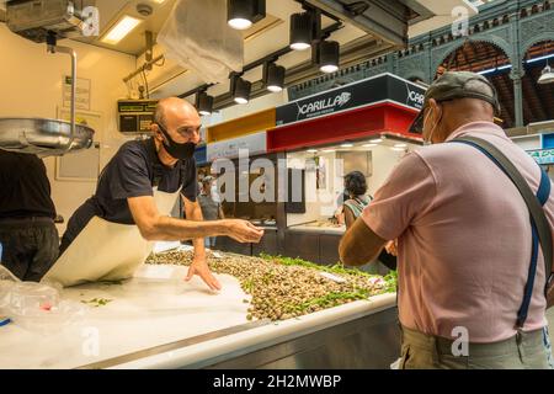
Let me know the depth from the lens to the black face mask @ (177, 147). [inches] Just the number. 84.8
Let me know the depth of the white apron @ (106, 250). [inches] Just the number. 83.5
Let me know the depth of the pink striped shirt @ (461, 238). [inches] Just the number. 57.9
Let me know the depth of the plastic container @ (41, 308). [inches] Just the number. 68.8
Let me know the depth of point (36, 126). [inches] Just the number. 78.2
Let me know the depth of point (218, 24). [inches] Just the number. 95.2
